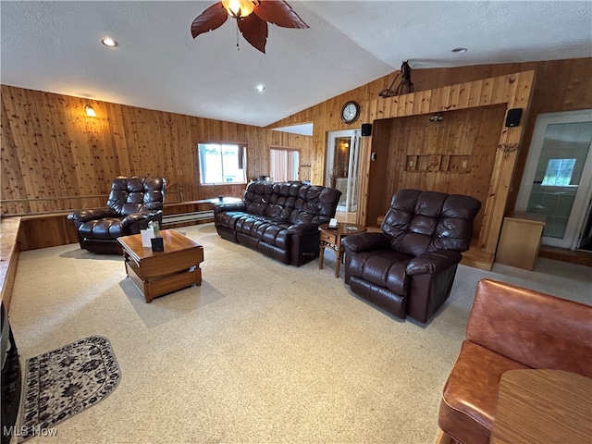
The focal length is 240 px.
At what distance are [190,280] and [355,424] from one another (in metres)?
2.01

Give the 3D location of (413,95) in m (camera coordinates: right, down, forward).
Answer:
(1.83, -1.95, 3.78)

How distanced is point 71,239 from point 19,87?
2.48m

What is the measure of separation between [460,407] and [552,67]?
182 inches

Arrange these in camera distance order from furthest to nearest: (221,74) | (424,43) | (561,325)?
(221,74) → (424,43) → (561,325)

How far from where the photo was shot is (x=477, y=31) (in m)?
2.76

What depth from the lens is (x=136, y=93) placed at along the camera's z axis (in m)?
4.34

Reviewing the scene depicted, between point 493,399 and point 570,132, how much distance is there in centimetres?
444

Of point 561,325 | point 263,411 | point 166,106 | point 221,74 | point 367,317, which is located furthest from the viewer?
point 166,106

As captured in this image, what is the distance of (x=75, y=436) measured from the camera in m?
1.22

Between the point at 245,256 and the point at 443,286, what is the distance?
2.50 meters

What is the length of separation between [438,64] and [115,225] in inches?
214

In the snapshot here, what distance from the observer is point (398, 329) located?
2.05 m

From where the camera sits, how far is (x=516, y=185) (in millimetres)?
3889

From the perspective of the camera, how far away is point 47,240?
12.6 ft

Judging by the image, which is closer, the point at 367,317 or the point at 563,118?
the point at 367,317

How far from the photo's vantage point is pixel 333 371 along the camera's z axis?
1632 millimetres

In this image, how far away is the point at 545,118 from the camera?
3.56 m

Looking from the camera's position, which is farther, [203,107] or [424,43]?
[203,107]

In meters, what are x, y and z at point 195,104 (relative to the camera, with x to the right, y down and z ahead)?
(-2.08, -2.42, 5.06)

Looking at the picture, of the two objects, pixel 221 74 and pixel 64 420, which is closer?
pixel 64 420

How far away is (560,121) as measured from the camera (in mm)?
3486

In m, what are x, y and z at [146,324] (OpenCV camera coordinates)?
(-1.27, 0.87, 2.07)
